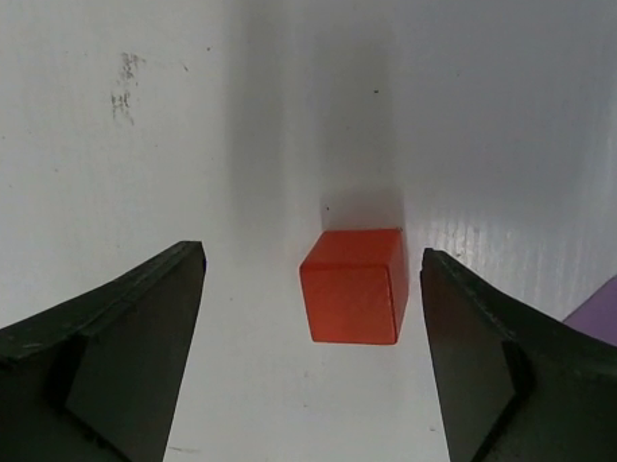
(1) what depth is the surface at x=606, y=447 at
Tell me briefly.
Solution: Somewhere near 5.5 centimeters.
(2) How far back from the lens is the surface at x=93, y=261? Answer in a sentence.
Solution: Its depth is about 23.5 centimeters.
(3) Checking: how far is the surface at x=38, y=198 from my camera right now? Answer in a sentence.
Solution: It's 23.0 centimeters away.
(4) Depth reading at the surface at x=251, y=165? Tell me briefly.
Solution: Roughly 19.6 centimeters from the viewpoint.
